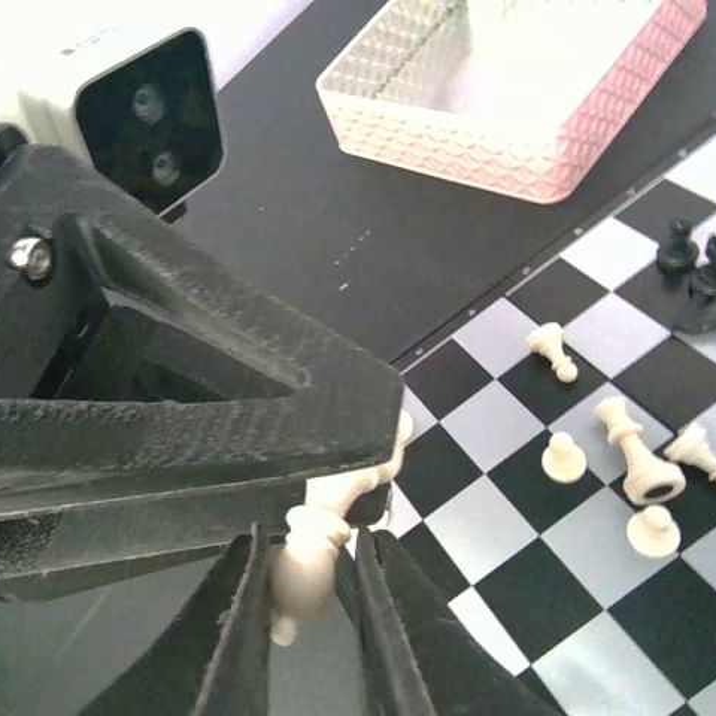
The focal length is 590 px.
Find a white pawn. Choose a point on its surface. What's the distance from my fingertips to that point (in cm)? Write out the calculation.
Where the fingertips would meet: pixel (313, 562), depth ~ 9.6 cm
White pawn: pixel (563, 458), depth ~ 21.8 cm
Ahead = object depth - fingertip depth = 21.8 - 9.6 = 12.2 cm
Right of the fingertips ~ 9.7 cm
Down from the fingertips ~ 0.4 cm
Distance = sqrt(ahead**2 + right**2 + down**2) = sqrt(12.2**2 + 9.7**2 + 0.4**2) = 15.6 cm
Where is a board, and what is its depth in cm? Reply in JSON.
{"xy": [609, 630], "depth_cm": 19.3}
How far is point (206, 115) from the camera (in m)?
0.15
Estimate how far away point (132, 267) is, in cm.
10.0
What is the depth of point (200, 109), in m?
0.15
